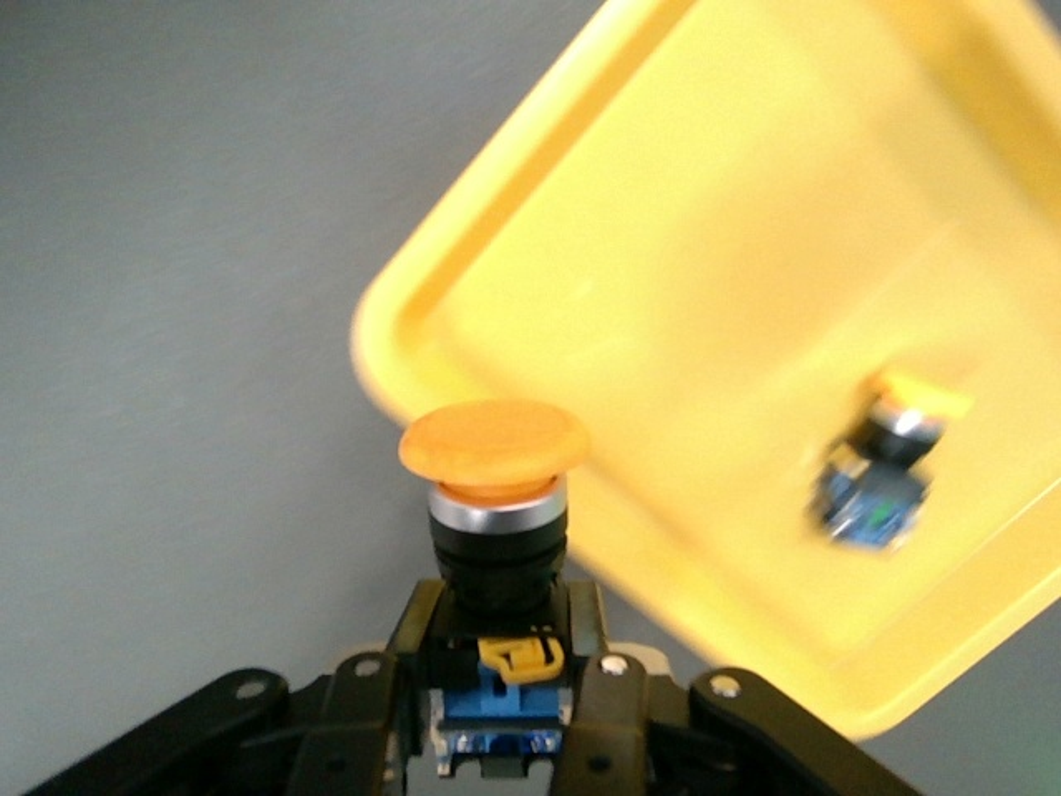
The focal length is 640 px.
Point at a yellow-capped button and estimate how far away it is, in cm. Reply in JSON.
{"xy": [493, 445], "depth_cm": 12.6}
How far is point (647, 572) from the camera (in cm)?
29.5
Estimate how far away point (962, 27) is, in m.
0.232
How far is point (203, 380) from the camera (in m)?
0.286
